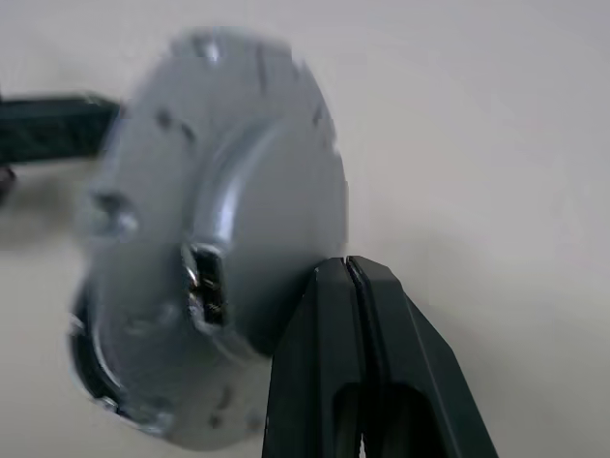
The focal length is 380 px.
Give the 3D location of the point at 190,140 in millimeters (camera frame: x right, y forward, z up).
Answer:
(-21, 70, 16)

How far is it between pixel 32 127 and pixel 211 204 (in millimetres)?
176

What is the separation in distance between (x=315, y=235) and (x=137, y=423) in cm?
5.4

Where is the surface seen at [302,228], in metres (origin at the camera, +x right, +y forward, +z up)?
(-0.001, 0.088, 0.000)

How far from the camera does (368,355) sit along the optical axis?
0.06m

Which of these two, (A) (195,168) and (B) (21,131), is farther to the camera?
(B) (21,131)

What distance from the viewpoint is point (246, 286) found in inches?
2.86

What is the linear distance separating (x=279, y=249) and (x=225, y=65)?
0.04 metres

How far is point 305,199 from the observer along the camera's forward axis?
0.09 metres

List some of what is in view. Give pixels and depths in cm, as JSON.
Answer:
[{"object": "lid", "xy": [219, 267], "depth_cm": 6.8}]

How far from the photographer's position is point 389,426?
6.1cm

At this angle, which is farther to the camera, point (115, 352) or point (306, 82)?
point (306, 82)

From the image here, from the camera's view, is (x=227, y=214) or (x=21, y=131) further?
(x=21, y=131)

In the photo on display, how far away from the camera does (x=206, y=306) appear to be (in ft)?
0.23

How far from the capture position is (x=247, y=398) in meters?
0.09

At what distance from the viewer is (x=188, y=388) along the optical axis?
0.08 m

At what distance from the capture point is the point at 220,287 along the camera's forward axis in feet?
0.23
